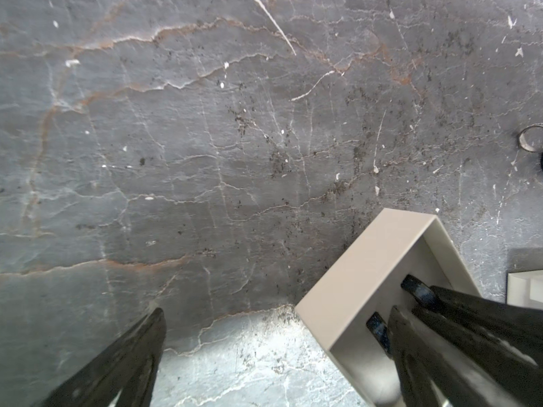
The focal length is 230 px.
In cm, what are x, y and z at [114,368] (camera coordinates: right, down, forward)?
(-4.6, 4.6, 7.1)

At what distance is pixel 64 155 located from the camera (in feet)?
0.312

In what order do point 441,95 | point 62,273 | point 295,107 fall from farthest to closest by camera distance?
point 441,95
point 295,107
point 62,273

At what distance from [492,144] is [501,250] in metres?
0.081

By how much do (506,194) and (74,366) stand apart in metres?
0.297

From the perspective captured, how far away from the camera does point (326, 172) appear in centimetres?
13.2

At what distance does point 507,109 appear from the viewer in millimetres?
180

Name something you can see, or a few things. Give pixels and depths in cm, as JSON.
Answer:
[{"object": "floor", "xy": [199, 159], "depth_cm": 11.1}]

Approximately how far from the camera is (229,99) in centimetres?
11.4

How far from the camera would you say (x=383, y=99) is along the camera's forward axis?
14.2 centimetres

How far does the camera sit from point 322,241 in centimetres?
13.3

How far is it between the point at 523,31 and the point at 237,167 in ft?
0.889

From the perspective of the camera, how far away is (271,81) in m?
0.120

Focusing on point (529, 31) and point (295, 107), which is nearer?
point (295, 107)

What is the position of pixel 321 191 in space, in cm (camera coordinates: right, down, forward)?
(2.9, -0.7, 13.1)

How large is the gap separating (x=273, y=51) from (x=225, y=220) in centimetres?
8.8

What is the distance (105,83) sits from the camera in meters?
0.098

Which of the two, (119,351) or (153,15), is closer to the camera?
(119,351)
